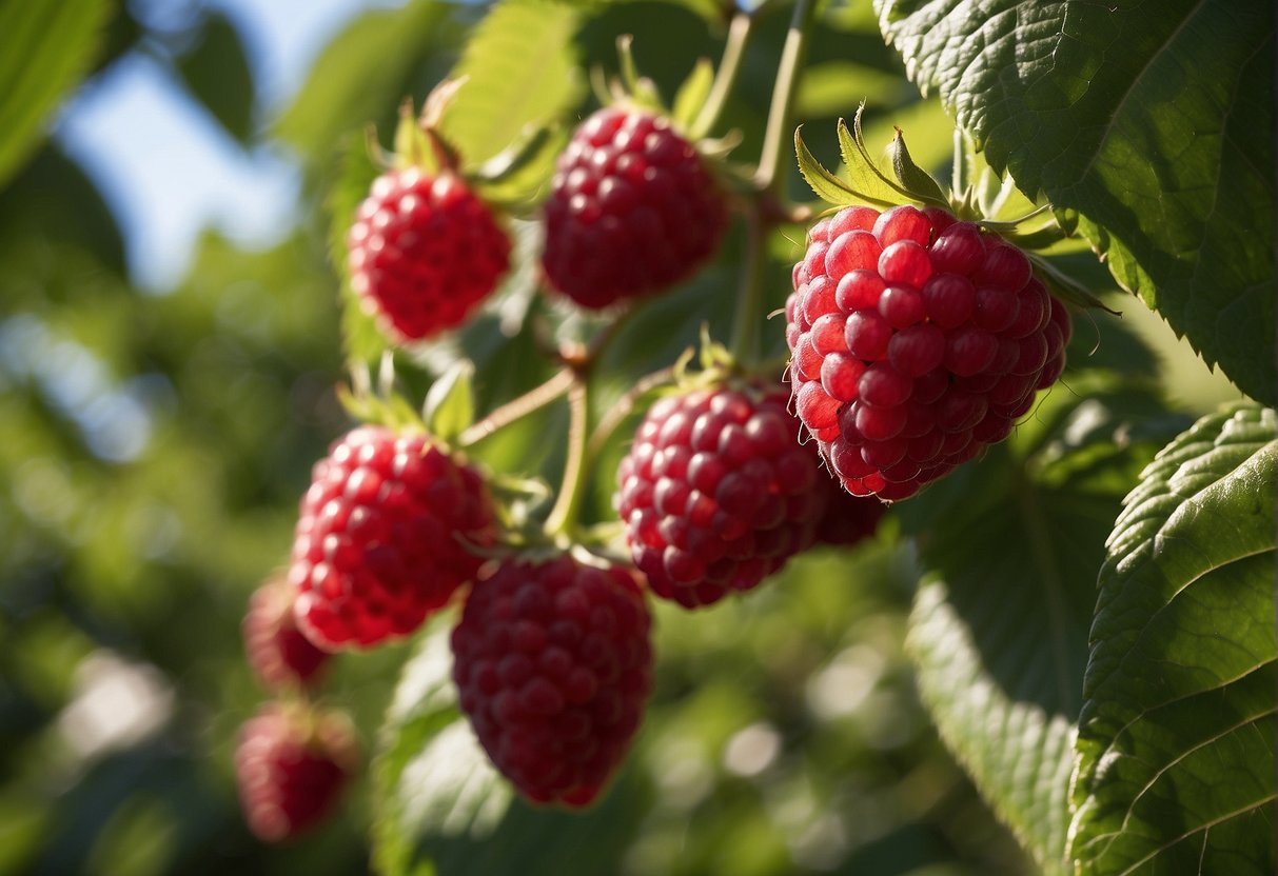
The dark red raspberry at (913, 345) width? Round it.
2 centimetres

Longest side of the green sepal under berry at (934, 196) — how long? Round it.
3 centimetres

